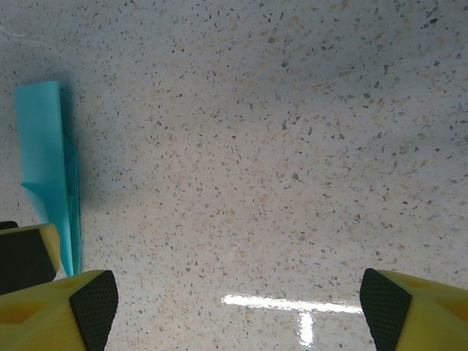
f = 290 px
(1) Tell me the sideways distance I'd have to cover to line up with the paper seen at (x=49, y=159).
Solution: Just about 17.5 centimeters left.
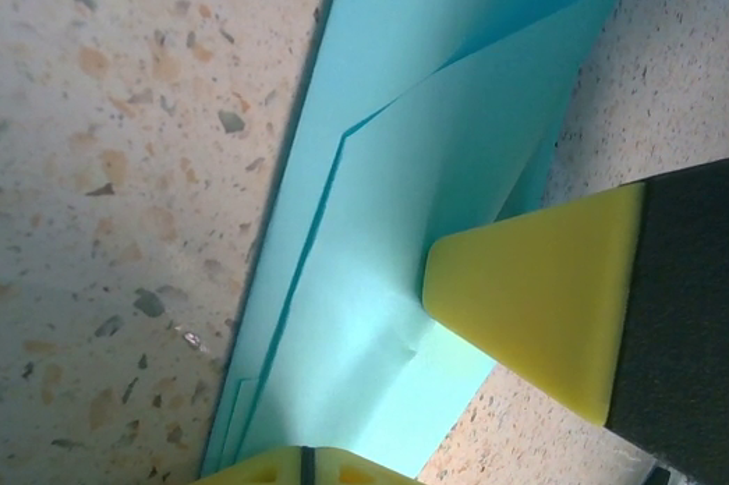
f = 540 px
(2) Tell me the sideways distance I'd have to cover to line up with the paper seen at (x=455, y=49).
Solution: Just about 2.7 centimeters right.
